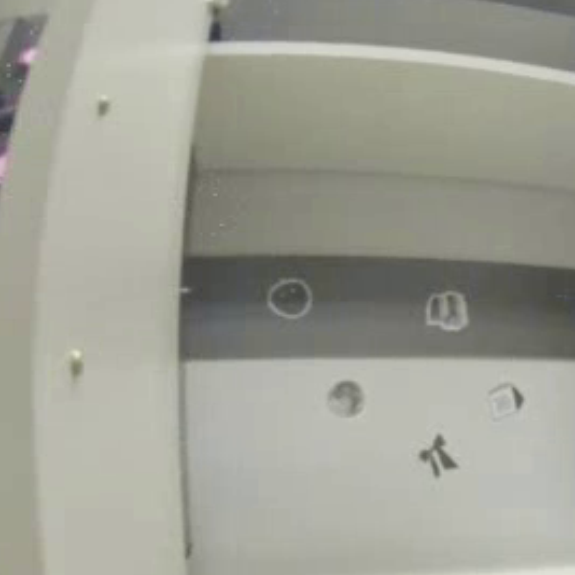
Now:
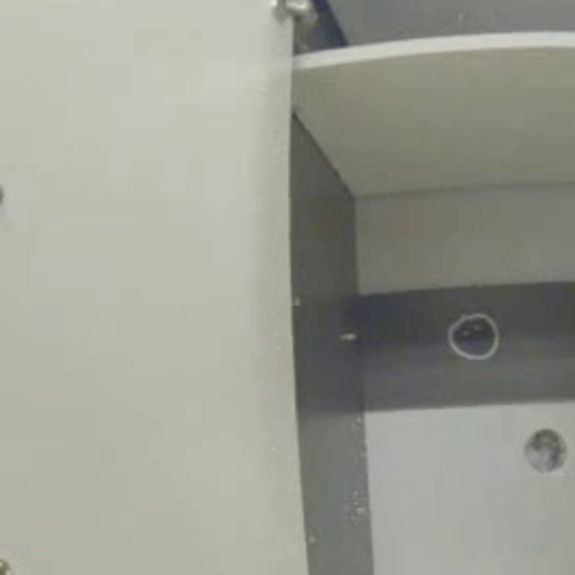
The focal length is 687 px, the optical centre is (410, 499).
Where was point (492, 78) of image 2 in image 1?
[356, 84]
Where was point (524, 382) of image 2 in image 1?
[330, 339]
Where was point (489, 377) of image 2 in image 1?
[300, 334]
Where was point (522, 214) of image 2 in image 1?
[343, 197]
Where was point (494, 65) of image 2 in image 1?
[362, 74]
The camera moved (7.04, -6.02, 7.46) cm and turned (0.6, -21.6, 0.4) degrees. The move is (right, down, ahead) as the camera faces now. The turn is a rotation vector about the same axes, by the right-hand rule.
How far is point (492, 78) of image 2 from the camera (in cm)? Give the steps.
Match in image 1: (356, 84)
Lens distortion: too large to triangulate
Depth by eye ≈ 35.6 cm
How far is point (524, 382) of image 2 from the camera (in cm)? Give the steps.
Match in image 1: (330, 339)
Lens distortion: too large to triangulate
Depth by eye ≈ 54.7 cm
